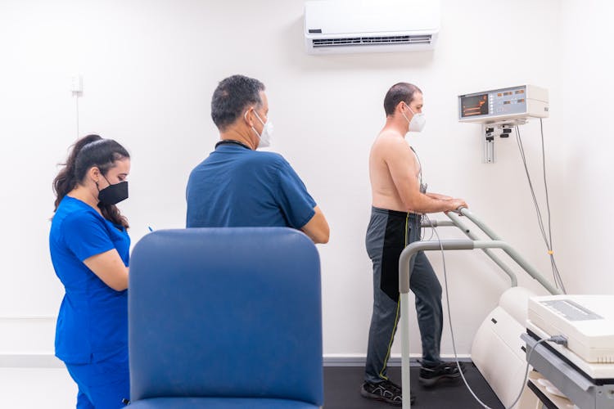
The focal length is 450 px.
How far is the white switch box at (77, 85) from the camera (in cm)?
297.1
